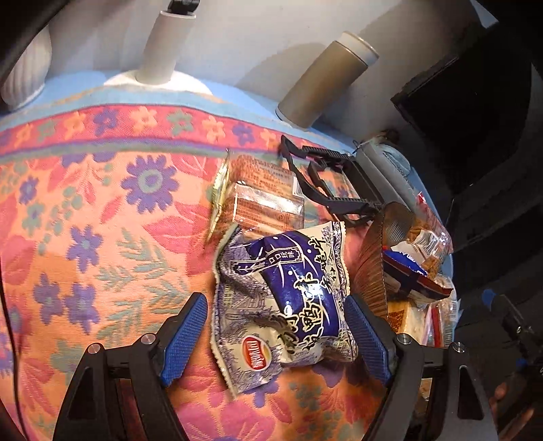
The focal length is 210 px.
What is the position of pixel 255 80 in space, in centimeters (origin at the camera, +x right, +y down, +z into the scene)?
(-3.1, -27.8, 28.6)

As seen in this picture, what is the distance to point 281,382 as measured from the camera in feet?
0.454

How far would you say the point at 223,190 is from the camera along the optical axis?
0.153m

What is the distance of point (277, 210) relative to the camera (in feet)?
0.528

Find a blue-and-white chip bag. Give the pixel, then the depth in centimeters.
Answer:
[285,299], 11.5 centimeters

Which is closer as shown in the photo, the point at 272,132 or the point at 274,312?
the point at 274,312

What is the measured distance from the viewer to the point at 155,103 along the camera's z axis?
14.8 cm

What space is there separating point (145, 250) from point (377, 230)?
0.607 ft

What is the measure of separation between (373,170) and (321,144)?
0.110 m

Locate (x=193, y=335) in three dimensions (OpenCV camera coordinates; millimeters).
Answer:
(-39, 47, 91)

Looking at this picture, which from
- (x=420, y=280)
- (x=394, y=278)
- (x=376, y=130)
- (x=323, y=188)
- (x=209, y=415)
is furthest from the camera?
(x=376, y=130)

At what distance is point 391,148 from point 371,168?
0.524 feet

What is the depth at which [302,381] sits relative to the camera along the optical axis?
0.481 ft

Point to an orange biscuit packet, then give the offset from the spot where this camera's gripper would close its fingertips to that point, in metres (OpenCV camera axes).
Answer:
[265, 200], offset (-0.005, -0.065, 0.027)

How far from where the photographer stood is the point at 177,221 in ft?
0.483

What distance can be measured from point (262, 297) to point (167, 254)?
74mm

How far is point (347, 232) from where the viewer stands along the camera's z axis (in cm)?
25.8

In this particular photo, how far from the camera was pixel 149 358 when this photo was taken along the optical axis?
59mm

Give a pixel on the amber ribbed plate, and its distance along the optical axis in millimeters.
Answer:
(373, 271), 147 millimeters

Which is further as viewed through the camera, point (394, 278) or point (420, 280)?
point (394, 278)
